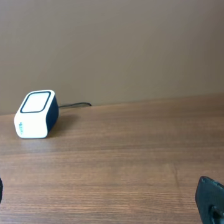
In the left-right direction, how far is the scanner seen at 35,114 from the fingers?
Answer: 160 mm left or so.
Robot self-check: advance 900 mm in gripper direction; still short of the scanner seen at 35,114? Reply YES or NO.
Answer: NO
